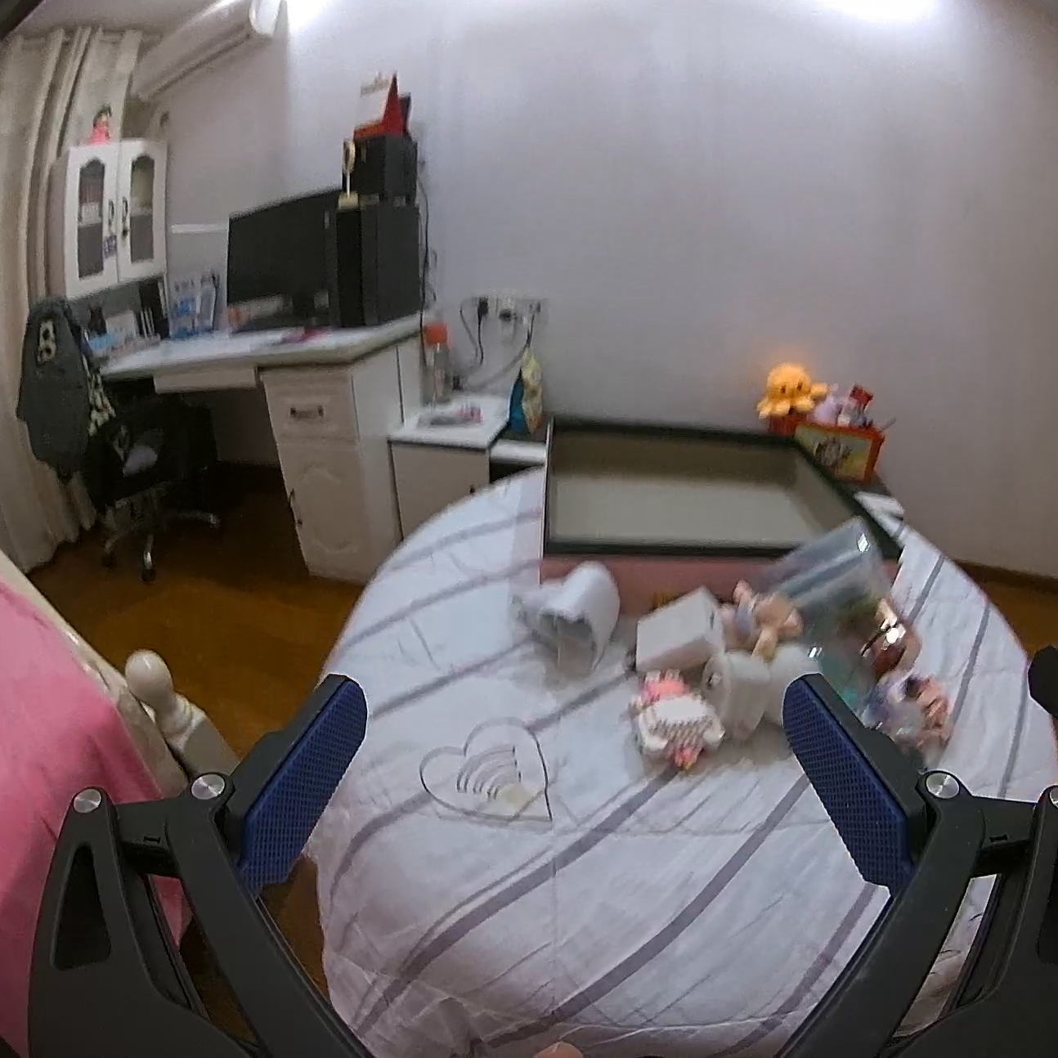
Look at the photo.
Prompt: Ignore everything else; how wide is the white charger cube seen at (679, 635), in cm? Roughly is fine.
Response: 6 cm

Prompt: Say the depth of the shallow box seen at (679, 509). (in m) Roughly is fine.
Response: 0.48 m

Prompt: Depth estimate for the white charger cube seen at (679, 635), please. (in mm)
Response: 285 mm

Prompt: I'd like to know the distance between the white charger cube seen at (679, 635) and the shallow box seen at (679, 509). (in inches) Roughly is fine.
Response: 8 in

